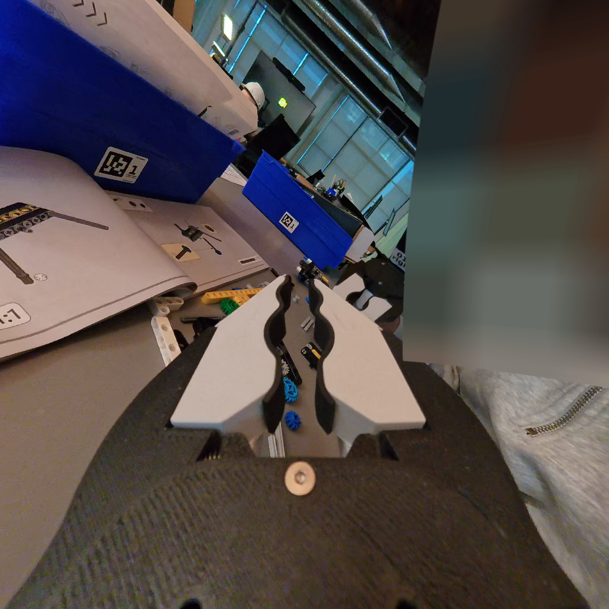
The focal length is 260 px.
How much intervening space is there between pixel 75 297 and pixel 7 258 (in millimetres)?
33

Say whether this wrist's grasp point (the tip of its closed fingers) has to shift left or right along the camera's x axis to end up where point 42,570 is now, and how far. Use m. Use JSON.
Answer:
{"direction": "left", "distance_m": 0.043}

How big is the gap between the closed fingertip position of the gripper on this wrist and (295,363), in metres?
0.130

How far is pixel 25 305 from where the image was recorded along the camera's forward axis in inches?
4.69

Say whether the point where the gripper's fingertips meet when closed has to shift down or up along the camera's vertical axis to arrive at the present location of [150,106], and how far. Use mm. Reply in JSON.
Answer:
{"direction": "up", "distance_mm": 140}

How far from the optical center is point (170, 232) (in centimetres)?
26.0

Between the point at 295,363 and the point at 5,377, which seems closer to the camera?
the point at 5,377

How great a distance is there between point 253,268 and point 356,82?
6.333 metres

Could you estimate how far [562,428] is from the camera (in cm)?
21.3

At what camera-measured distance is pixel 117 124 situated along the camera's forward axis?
0.194m

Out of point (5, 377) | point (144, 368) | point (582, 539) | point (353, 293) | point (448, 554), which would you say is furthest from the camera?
point (353, 293)

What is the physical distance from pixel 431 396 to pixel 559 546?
0.254 metres

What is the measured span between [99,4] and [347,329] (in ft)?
0.716

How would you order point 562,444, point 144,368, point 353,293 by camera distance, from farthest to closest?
1. point 353,293
2. point 562,444
3. point 144,368

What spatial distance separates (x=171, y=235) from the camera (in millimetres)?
256

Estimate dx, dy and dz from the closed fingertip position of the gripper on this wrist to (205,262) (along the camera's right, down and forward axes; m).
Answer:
(-0.103, -0.029, 0.112)

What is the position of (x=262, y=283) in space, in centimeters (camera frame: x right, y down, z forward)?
(-5.4, -2.7, 32.6)

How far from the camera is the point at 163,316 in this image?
0.172 m

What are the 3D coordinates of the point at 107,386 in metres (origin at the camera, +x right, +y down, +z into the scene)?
(-0.098, 0.041, 0.127)

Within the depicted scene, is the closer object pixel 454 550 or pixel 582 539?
pixel 454 550

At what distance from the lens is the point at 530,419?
235mm

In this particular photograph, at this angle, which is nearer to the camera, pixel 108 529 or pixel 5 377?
pixel 108 529

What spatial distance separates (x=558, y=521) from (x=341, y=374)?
26.3 cm

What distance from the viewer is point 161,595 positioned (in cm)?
3.7

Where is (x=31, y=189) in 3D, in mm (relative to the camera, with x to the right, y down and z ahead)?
(-162, -68, 152)

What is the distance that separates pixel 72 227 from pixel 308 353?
8.47 inches

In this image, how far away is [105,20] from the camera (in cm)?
14.6
